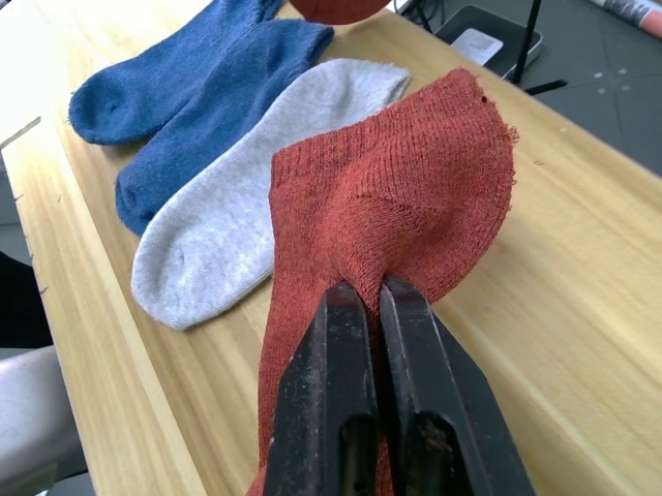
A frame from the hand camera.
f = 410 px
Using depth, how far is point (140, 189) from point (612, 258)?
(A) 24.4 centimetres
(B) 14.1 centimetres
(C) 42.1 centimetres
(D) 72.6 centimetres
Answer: A
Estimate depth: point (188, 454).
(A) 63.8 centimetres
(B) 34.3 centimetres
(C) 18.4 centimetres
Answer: C
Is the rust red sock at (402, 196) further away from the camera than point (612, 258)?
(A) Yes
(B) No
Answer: B
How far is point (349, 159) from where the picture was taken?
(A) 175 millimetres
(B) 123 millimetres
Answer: B
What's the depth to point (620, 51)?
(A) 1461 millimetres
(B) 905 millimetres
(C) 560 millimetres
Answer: B
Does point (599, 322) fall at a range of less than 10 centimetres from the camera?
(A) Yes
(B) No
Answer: B
